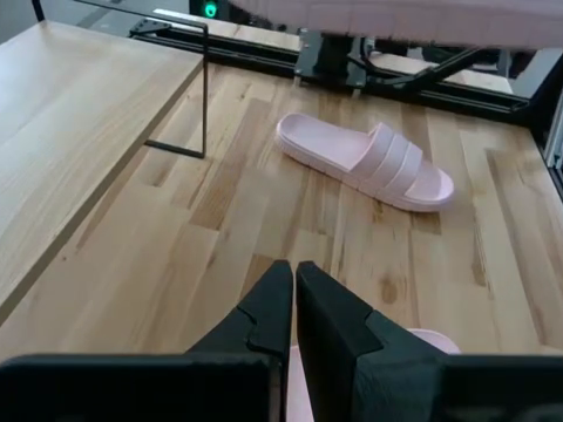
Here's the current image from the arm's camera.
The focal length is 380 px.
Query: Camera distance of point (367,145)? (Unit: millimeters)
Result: 530 millimeters
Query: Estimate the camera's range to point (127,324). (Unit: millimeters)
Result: 348 millimeters
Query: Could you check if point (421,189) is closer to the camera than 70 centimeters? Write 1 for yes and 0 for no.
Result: 1
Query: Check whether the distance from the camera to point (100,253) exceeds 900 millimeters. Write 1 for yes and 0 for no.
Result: 0
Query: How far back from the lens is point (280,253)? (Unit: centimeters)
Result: 43 centimeters
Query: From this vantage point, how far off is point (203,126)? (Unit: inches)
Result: 20 inches
